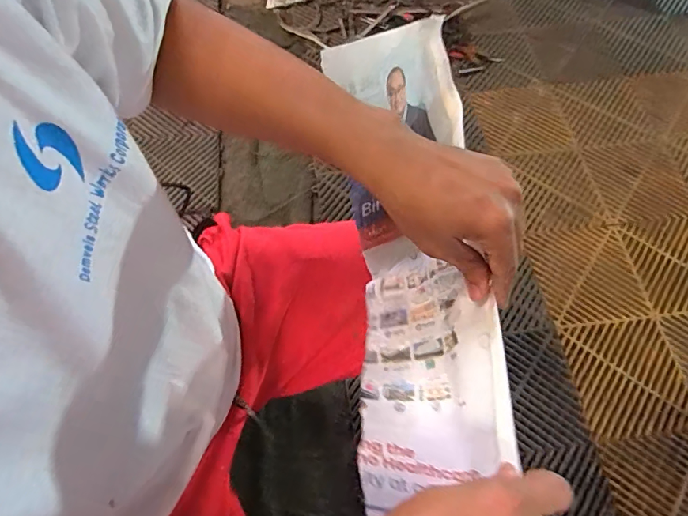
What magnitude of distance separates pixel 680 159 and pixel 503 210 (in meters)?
0.981

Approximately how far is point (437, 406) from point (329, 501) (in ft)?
1.466

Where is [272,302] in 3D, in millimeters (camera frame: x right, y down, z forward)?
(-82, 50, 514)

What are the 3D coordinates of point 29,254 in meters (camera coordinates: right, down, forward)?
(-0.163, -0.002, 0.227)

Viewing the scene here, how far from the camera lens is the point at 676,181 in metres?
1.025

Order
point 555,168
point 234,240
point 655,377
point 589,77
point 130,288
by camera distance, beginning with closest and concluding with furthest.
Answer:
1. point 130,288
2. point 234,240
3. point 655,377
4. point 555,168
5. point 589,77

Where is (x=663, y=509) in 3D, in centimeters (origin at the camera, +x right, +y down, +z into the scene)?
(50.5, 39.9, 76.8)

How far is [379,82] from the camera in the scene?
459 mm

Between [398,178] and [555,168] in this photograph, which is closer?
[398,178]

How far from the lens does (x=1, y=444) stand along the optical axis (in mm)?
246

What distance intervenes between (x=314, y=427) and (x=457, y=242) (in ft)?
1.819

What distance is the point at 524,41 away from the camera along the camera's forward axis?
3.932 ft

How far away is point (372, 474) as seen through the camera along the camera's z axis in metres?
0.362

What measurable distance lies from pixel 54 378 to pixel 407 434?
0.279 meters

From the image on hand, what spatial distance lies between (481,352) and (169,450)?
0.267 meters

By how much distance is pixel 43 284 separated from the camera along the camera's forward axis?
23.9cm

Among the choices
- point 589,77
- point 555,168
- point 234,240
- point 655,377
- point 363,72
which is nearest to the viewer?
point 363,72

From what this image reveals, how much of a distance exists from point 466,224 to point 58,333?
0.273 metres

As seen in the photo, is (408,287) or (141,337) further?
(408,287)

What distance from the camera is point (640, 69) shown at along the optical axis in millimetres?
1150

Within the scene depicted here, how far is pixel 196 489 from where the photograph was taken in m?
0.447

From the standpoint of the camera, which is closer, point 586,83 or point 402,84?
point 402,84

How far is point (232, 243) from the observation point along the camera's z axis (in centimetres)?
56.2
